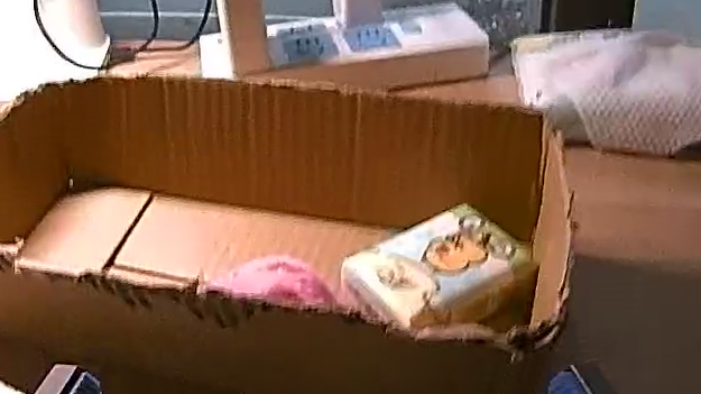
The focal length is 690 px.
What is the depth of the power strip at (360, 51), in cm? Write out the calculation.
Actual size ≈ 14.3 cm
Edges: (271, 62), (486, 38)
Apparent size = √((486 - 271)² + (62 - 38)²) = 216 px
Depth = focal length × actual size / apparent size = 690 × 14.3 / 216 = 45.7 cm
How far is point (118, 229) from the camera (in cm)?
33.7
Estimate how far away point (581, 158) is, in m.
0.369
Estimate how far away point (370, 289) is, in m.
0.258
